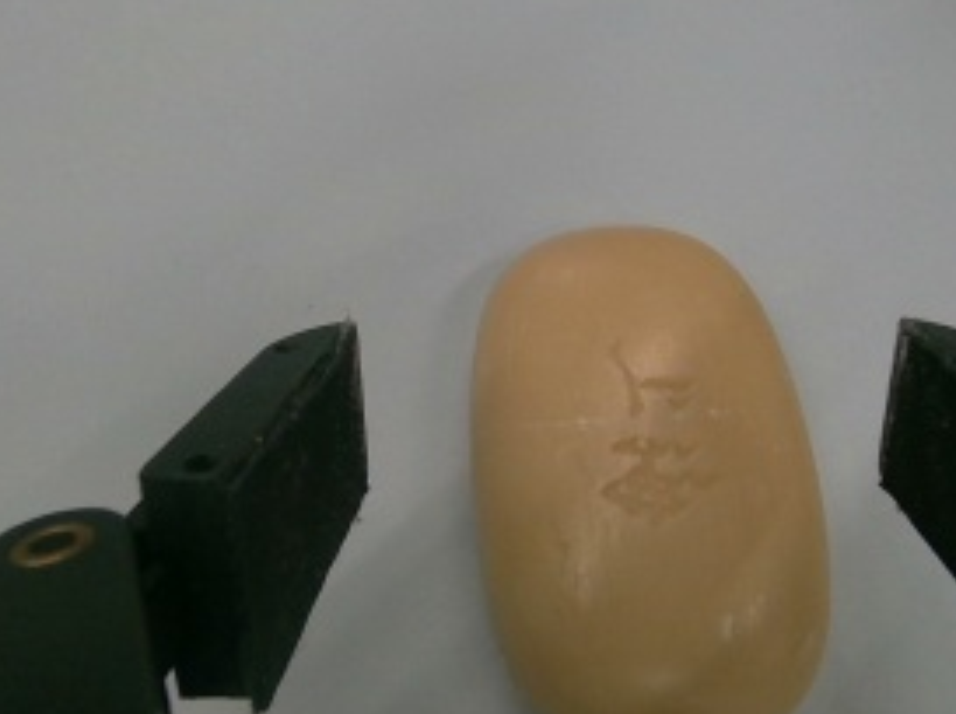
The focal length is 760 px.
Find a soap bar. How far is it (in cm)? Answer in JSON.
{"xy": [646, 484], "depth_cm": 11.9}
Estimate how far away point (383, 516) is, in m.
0.139
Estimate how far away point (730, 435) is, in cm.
12.4
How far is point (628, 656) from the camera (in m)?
0.111
